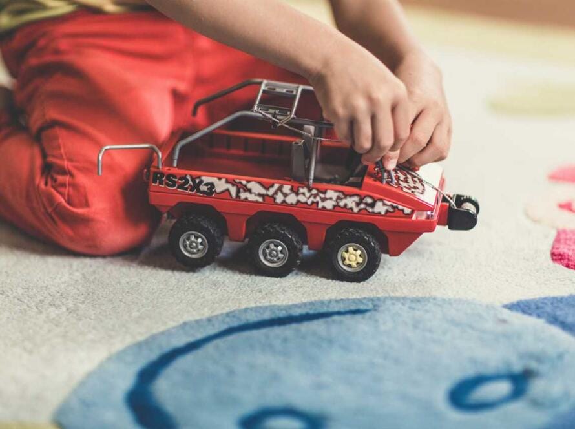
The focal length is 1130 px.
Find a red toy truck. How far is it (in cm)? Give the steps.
Pixel: (292, 193)
Edge pixels: (98, 162), (475, 221)
Size in the image = √((475 - 98)² + (221 - 162)²) = 382 px
Physical size ≈ 29.0 cm
Distance from the camera = focal length · physical size / size in the image = 1130 · 29.0 / 382 = 85.8 cm
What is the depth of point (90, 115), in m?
0.94
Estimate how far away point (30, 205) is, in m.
0.91
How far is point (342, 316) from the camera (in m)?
0.81
